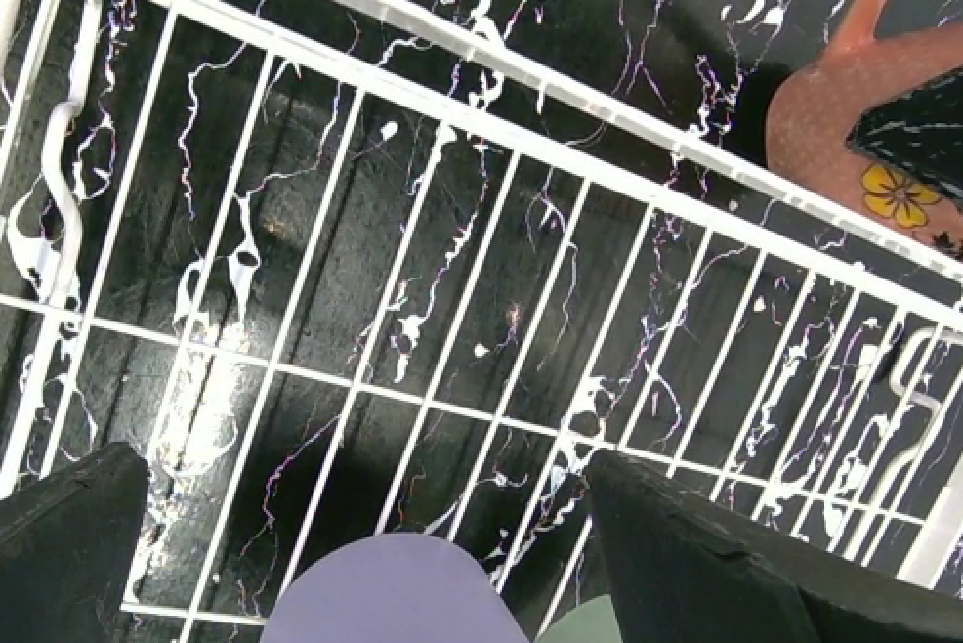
### you're the gripper. is the terracotta cup less than 110 mm from your fingertips?
no

